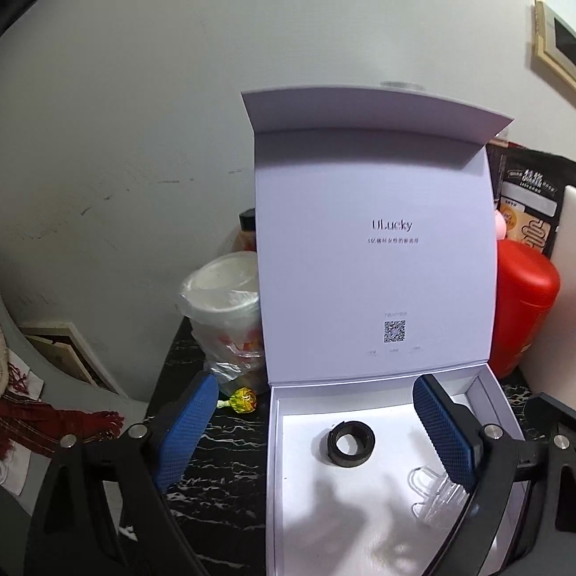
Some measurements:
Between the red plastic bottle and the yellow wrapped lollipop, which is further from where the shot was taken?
yellow wrapped lollipop
